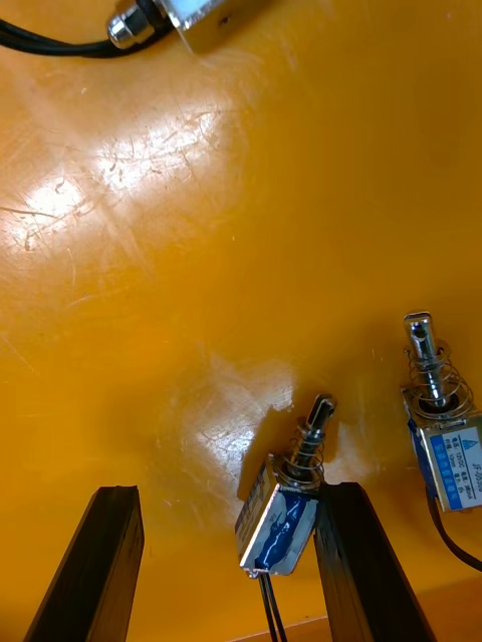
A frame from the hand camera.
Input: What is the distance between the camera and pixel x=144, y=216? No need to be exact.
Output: 0.08 m
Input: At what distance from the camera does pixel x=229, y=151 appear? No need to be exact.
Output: 0.08 m
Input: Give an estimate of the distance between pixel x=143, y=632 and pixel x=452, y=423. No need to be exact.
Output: 0.15 m
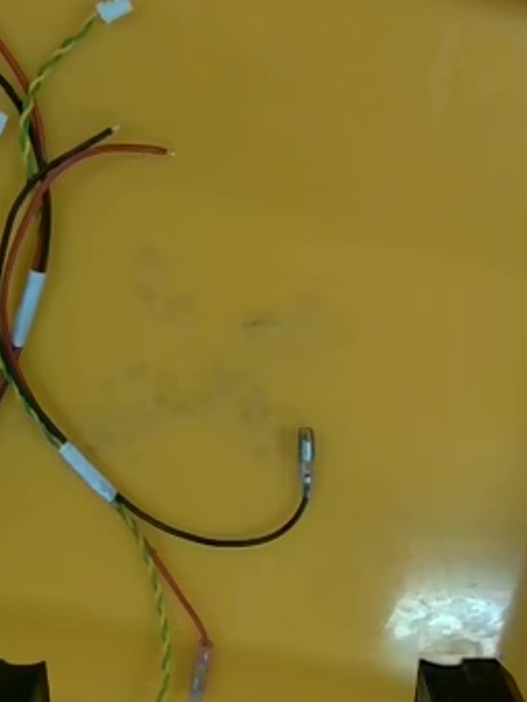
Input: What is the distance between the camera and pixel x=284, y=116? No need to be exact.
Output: 0.22 m
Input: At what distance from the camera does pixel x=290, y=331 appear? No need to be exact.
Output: 0.24 m
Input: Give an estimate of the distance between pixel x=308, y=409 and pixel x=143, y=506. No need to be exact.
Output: 0.06 m
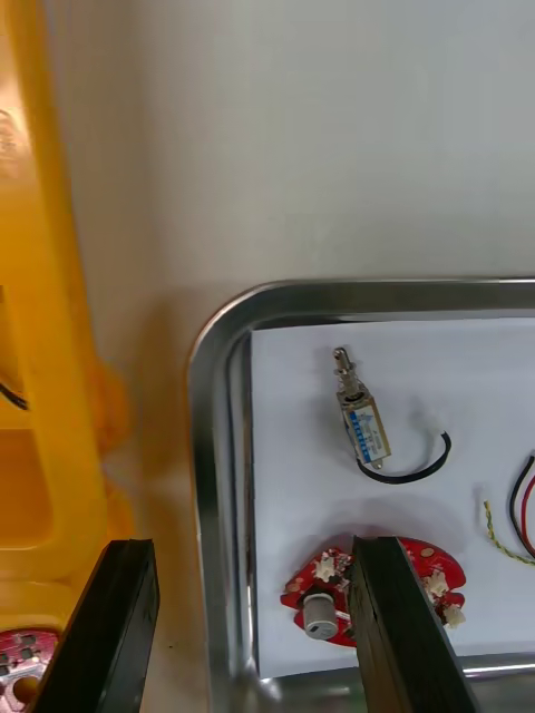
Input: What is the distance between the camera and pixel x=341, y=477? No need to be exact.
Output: 0.21 m
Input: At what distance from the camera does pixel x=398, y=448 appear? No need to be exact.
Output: 0.21 m
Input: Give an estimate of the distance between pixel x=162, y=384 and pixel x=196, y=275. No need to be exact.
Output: 0.05 m
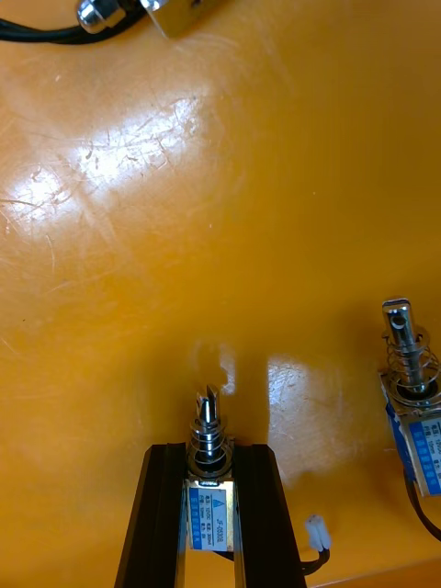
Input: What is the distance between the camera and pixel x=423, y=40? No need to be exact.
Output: 0.06 m
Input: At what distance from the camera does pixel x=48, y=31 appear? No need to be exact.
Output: 0.06 m
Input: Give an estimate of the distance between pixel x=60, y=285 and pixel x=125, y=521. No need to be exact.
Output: 0.09 m
